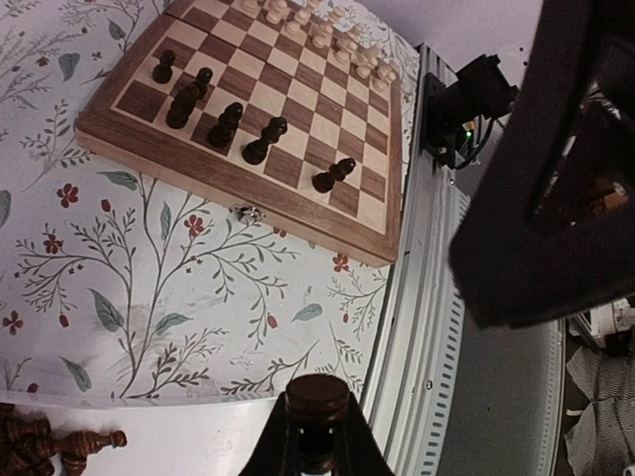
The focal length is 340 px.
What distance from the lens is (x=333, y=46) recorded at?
361 millimetres

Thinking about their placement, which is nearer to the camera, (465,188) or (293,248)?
(293,248)

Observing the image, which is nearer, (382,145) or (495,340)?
(382,145)

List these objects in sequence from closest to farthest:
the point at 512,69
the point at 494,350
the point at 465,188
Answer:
the point at 494,350
the point at 465,188
the point at 512,69

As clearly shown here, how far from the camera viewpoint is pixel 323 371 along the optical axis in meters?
0.26

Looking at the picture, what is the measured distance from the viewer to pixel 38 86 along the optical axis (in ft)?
0.62

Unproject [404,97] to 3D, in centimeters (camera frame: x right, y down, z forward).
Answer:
(13.2, -19.9, 46.0)

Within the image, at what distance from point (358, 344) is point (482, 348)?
0.697 feet

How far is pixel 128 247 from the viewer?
0.20 m

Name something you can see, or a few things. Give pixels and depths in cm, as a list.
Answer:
- metal table rail [417,328]: 32.9 cm

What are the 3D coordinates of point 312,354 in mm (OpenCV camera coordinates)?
(-2, 96, 257)

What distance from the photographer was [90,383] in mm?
164

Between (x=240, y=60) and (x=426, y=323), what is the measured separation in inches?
12.56

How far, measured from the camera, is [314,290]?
276 mm

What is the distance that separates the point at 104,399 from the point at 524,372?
55.2 cm

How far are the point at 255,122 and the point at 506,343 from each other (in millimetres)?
445

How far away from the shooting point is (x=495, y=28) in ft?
1.71

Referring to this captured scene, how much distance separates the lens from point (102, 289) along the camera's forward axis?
0.613 ft
